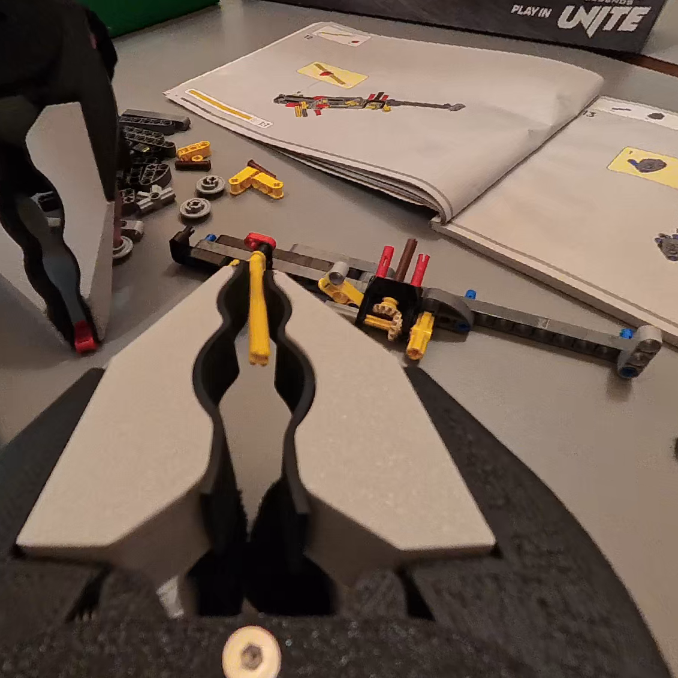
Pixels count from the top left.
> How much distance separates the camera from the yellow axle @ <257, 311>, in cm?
Somewhere near 12.6 cm.
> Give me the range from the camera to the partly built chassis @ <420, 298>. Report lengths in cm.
Around 22.2 cm.
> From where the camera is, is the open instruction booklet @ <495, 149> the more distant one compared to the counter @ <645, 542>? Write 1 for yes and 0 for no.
1
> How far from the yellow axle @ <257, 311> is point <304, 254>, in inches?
About 5.0 in apart.
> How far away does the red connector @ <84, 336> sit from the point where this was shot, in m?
The red connector @ <84, 336> sits about 0.207 m away.
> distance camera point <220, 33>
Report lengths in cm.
Estimated at 44.9 cm.
